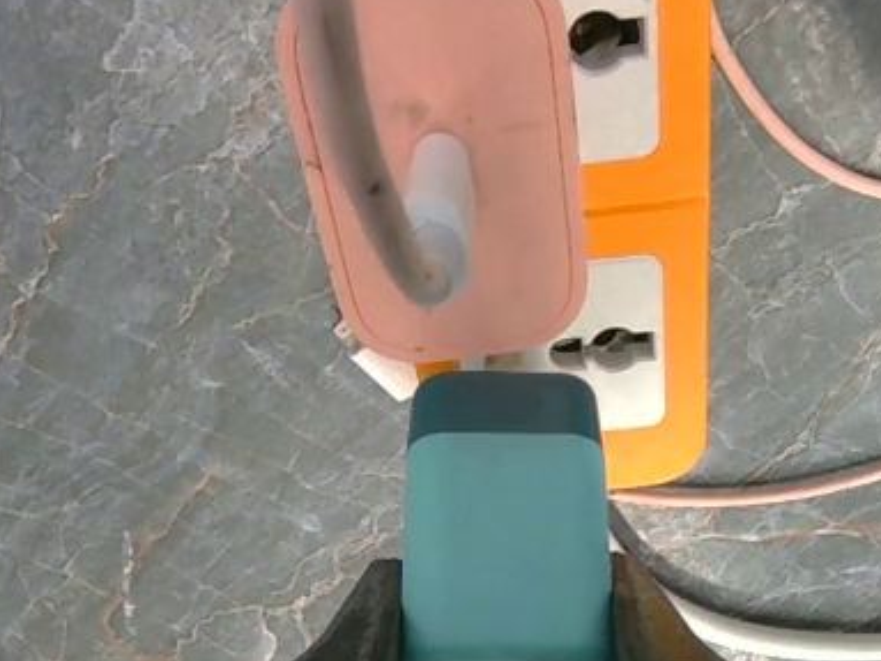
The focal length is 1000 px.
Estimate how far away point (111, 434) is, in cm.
20.6
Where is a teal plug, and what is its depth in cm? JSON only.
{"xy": [504, 535], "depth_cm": 12.5}
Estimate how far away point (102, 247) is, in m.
0.180
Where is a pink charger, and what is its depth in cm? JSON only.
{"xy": [463, 40], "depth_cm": 9.1}
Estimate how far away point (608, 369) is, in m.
0.166
